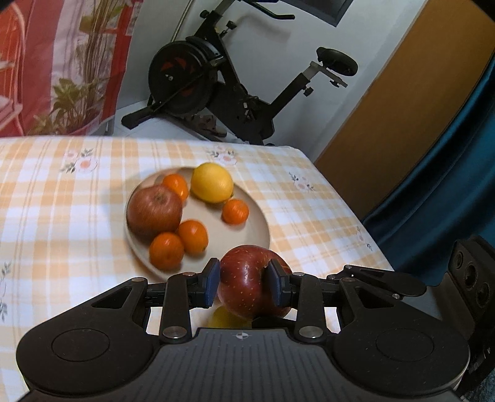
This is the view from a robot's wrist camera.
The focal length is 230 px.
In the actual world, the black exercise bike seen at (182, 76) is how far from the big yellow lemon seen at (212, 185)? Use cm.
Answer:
Looks like 110cm.
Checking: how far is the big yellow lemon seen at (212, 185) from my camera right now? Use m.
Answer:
About 0.32m from the camera.
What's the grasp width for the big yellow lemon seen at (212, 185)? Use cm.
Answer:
Around 6cm, I'd say.
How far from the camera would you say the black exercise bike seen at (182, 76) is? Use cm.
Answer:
Its depth is about 110cm.
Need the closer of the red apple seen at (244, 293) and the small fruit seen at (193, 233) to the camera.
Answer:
The red apple, I think.
